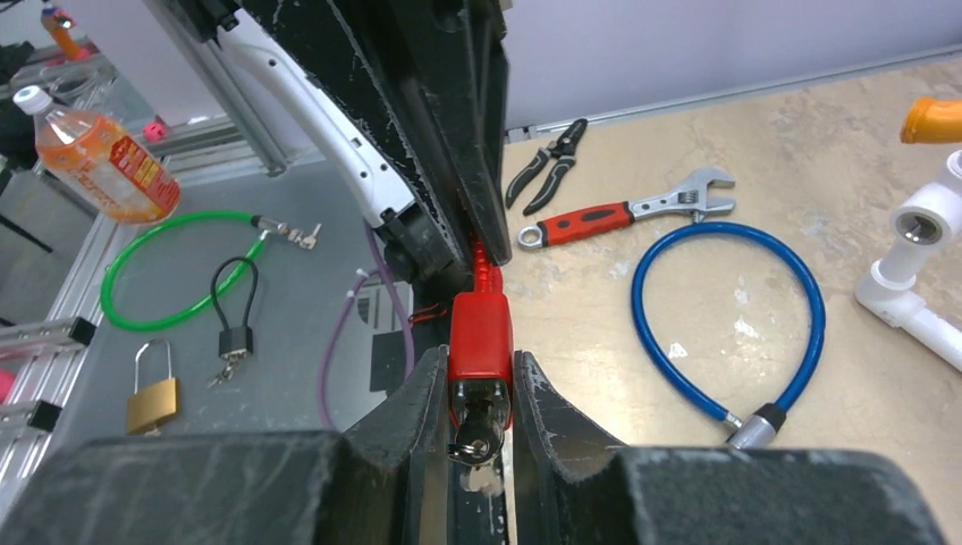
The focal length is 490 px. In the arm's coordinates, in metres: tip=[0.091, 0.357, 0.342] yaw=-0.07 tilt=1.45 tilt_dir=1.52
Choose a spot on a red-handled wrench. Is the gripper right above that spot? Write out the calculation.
Red-handled wrench: at (596, 220)
Where the gripper would land: (483, 366)
Offset right in the picture ≈ 0.072 m
Offset up in the picture ≈ 0.318 m
Picture right, in the arm's axes = (cos(yaw), sin(yaw)) = (cos(-0.07), sin(-0.07)) = (0.998, -0.070)
Picture up, in the arm's axes = (-sin(yaw), cos(yaw)) = (0.070, 0.998)
Move = offset right * picture right + offset up * picture up = 0.072 * (0.998, -0.070) + 0.318 * (0.070, 0.998) = (0.094, 0.312) m
Target = tip + move = (0.091, 0.357) + (0.094, 0.312) = (0.185, 0.669) m
Distance to move = sqrt(0.094^2 + 0.312^2) = 0.326 m
Lined up (within 0.02 m)? 0.326 >= 0.02, so no
